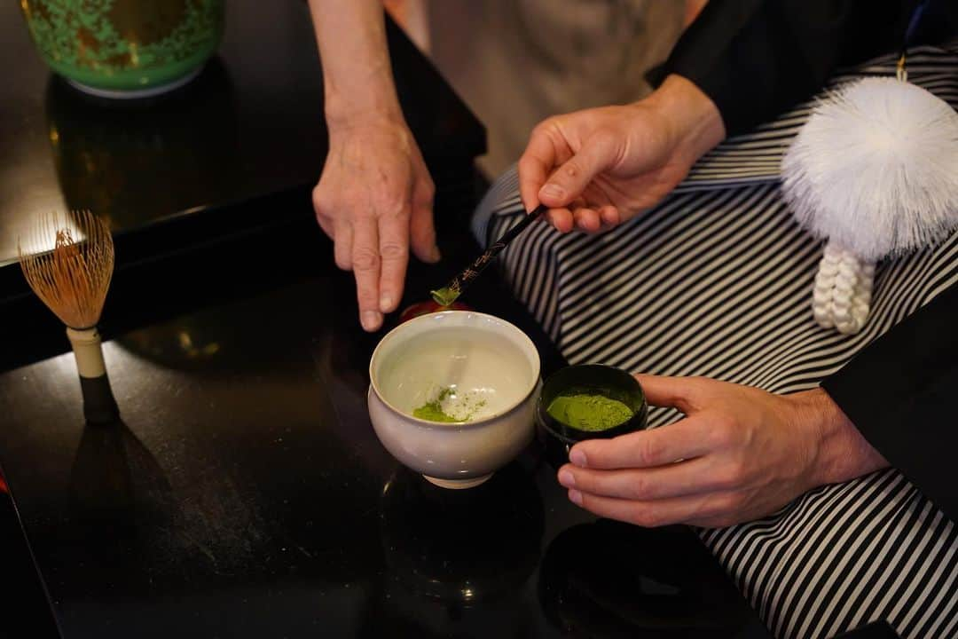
Estimate the distance between the camera and the white tea bowl. In millimetres, please. Roughly is fine. Number only. -> 1032
the white tea bowl broader than 200 millimetres -> No.
What does the white kimono cord knot measure across in millimetres? Roughly is fine. Number only. -> 39
Taking depth into account, what's the distance between the white kimono cord knot at (842, 289) and the white tea bowl at (464, 389) in millimetres? Roughly is fine. Number only. -> 260
how far away is the white kimono cord knot from the camera in this shot
In millimetres, please. Roughly is fine. Number only. -> 1066
